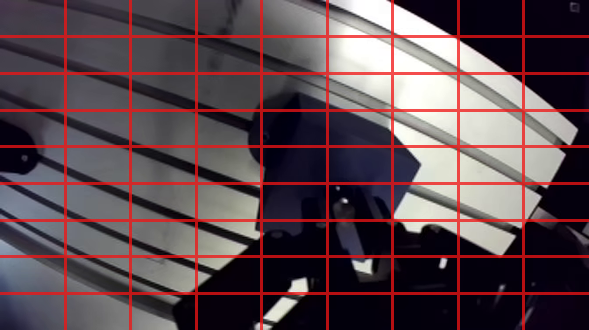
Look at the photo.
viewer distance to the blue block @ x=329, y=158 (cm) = 18.1
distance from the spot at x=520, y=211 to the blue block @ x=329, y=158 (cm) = 23.5
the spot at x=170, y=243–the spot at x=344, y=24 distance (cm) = 24.0
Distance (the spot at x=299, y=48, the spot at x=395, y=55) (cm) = 6.9
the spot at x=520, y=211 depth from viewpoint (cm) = 27.2
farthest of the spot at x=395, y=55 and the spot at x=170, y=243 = spot at x=170, y=243
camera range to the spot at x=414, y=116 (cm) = 24.1
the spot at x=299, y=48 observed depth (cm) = 22.3
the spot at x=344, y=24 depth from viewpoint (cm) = 21.7
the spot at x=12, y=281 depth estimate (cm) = 32.8
